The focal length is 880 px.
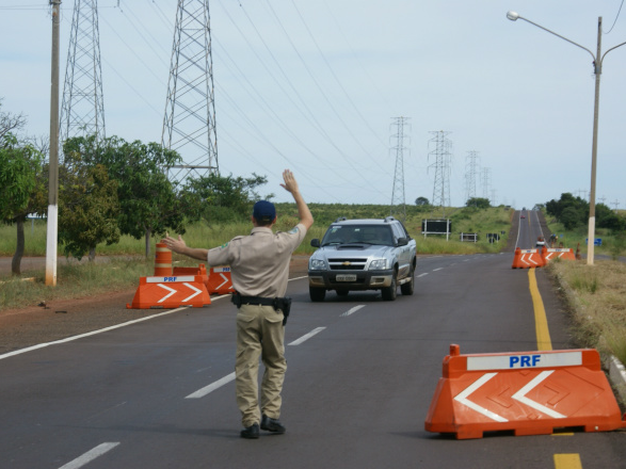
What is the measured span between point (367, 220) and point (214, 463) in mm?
15790

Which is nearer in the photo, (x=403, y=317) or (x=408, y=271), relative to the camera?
(x=403, y=317)

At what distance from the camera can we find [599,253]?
6567 centimetres

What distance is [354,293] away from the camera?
22.6m

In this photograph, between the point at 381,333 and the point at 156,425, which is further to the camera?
the point at 381,333

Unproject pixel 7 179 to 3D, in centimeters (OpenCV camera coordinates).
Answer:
(-682, -123, 1952)

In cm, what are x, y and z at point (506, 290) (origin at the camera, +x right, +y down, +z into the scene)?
(504, 146, 2304)

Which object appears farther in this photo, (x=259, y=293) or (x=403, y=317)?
(x=403, y=317)

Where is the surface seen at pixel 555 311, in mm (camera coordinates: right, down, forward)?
(4686, 1497, 17079)

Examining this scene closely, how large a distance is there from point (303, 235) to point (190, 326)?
8.09m

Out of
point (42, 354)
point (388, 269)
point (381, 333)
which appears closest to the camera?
point (42, 354)

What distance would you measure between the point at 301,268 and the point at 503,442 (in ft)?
95.4

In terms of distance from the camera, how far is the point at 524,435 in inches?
279

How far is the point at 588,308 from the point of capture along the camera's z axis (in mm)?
14859

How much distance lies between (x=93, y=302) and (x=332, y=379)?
10919mm

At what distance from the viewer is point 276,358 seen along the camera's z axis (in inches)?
279

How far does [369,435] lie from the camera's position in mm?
7130

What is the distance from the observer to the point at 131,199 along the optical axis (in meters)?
28.8

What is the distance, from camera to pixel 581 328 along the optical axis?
42.7 feet

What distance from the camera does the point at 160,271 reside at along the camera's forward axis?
20709 millimetres

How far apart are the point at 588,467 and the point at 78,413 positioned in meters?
4.50

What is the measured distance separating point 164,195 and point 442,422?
915 inches

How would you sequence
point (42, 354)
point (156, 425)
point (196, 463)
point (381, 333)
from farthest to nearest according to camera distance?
point (381, 333)
point (42, 354)
point (156, 425)
point (196, 463)
